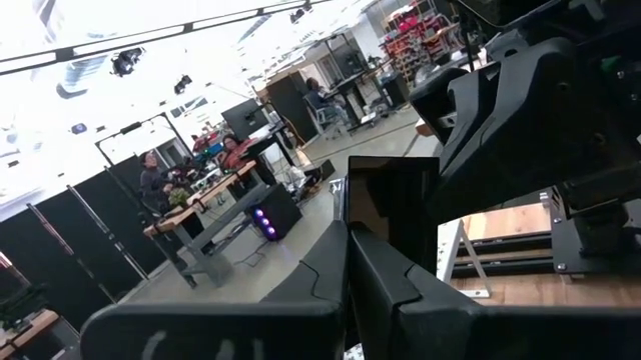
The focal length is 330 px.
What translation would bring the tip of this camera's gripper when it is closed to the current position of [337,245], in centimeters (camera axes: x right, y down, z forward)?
(-0.6, -0.2, -2.4)

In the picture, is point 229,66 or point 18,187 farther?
point 229,66

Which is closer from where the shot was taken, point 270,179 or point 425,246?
point 425,246

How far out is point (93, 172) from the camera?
4.22 m

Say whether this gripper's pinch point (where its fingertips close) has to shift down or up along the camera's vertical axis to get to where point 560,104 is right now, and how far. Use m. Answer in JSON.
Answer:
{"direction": "up", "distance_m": 0.049}

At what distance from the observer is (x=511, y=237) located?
537mm

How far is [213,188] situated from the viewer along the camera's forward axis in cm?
339.8

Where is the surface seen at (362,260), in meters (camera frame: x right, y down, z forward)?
(0.010, 0.020, 0.084)

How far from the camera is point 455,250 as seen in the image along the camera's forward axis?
41.1 centimetres

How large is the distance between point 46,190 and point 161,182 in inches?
65.33

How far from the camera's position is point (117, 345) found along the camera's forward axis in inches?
1.35

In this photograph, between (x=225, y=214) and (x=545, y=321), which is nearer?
(x=545, y=321)

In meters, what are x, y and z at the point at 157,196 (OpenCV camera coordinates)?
(-1.755, 0.147, 3.441)

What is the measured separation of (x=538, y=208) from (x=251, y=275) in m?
2.87

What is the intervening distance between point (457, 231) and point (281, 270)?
8.534 feet

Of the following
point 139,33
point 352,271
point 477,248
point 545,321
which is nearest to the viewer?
point 545,321

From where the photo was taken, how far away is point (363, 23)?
5.10 meters

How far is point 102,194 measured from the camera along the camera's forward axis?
4.30 metres

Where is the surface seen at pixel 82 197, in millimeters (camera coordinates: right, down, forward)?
(-3114, 192, 4168)

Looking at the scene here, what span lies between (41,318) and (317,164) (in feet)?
10.69

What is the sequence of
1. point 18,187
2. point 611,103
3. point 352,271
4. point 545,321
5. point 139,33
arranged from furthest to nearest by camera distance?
point 18,187
point 139,33
point 611,103
point 352,271
point 545,321

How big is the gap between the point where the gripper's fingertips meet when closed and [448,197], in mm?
50

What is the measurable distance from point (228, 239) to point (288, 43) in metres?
3.20

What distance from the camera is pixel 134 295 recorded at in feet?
14.53

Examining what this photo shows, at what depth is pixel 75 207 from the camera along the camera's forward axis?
4.10 metres

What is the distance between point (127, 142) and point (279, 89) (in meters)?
2.17

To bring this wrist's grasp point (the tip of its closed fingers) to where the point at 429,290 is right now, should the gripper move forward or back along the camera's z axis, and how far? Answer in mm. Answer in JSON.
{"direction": "back", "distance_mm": 47}
